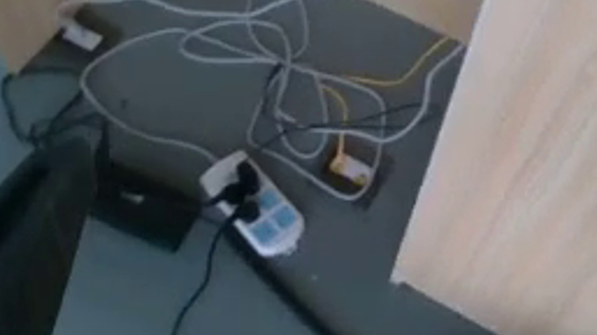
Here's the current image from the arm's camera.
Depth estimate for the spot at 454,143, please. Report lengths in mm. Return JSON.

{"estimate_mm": 718}

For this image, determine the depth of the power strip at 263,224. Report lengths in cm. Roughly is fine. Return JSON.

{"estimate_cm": 107}

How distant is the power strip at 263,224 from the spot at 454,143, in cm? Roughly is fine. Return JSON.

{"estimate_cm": 41}

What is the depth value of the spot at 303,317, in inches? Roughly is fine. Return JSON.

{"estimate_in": 40}

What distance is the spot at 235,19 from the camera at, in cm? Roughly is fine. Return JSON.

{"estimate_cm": 123}

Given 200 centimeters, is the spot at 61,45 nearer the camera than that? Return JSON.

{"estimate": true}

